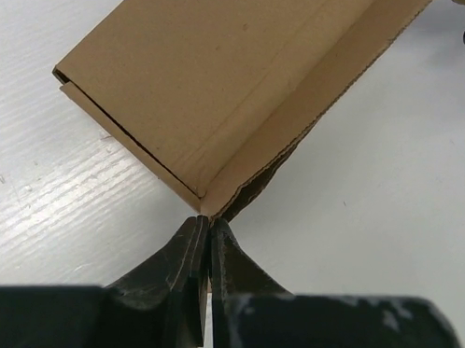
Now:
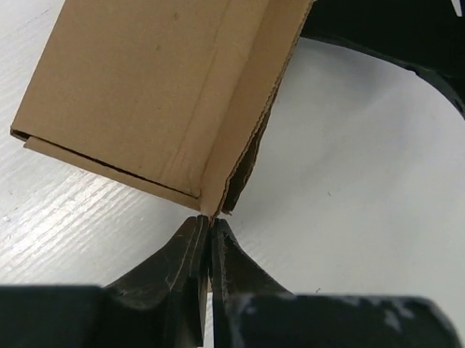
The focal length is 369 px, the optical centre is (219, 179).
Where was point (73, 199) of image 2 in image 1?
[96, 177]
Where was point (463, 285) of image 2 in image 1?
[463, 309]
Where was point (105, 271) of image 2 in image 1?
[118, 252]
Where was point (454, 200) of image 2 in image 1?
[463, 224]
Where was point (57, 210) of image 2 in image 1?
[79, 186]
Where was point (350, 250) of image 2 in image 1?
[358, 261]
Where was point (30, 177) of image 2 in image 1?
[56, 150]
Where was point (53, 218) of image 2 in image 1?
[74, 194]
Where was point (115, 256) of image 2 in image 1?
[130, 238]
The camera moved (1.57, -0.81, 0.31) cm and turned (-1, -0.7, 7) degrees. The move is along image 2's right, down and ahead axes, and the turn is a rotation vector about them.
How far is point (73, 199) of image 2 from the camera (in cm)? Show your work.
Match in image 1: (96, 177)
Lens distortion: small
Without the rotation = (96, 177) rotated by (1, 0.7, -7) degrees = (101, 185)
Shift in x = 101 - 73 = 28 px
Pixels from centre = 101 - 219 = -118 px
Depth = (focal length × move right - pixels from centre × move ahead) / shift = (369 × 1.57 - (-118) × 0.31) / 28 = (579.33 - (-36.58)) / 28 = 615.91 / 28 = 22.0 cm
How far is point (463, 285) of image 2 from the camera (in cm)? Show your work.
Match in image 1: (463, 309)
Lens distortion: too large to triangulate
Estimated depth ≈ 25.2 cm
